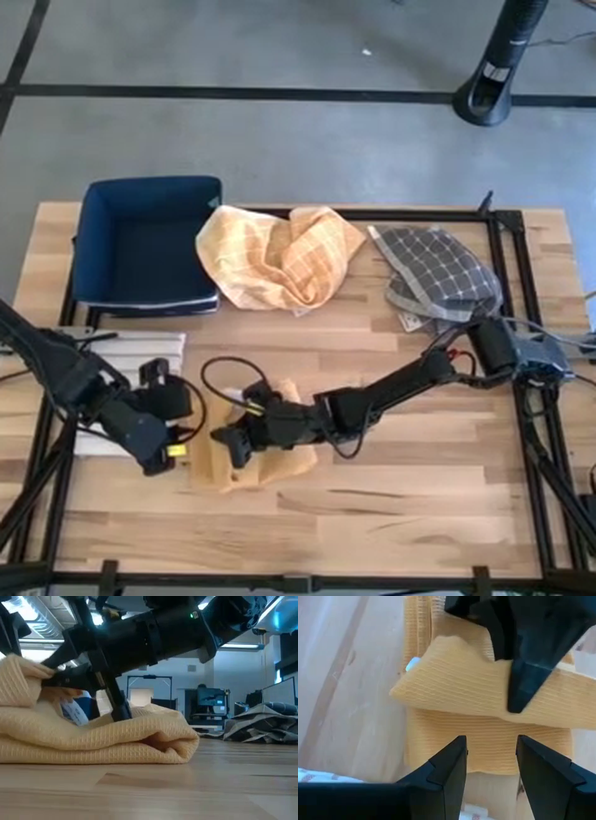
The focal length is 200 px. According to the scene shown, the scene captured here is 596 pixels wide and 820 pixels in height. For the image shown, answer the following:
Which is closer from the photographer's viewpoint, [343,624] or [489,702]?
[489,702]

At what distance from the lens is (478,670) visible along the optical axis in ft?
0.436

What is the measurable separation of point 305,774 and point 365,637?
0.162m

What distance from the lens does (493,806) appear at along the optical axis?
0.202m

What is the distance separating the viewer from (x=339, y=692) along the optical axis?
0.239 meters

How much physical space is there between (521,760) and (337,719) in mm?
210

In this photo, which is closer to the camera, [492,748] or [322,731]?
[492,748]

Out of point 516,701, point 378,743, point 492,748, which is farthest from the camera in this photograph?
point 378,743

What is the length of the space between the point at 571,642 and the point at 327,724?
0.242 meters

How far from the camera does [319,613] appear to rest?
264 mm

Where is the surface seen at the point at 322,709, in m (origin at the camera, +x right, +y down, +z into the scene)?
(-0.137, 0.002, 0.236)

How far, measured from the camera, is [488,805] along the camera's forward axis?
0.203 m

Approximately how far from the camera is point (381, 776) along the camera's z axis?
21.6 centimetres

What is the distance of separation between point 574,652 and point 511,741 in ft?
0.500

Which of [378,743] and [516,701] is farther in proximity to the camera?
[378,743]

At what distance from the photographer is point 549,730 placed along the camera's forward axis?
7.02 inches

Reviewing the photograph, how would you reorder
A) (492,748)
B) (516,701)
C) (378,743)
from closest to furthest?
(516,701) < (492,748) < (378,743)

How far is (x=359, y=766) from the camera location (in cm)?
21.9

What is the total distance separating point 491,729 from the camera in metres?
0.176

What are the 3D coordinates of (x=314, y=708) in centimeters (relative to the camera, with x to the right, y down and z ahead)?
(-14.6, 0.0, 23.7)

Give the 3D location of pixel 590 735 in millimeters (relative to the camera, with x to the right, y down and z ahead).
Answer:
(162, 31, 211)

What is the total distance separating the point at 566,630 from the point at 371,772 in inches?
8.46

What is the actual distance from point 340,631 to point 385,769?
0.175 m
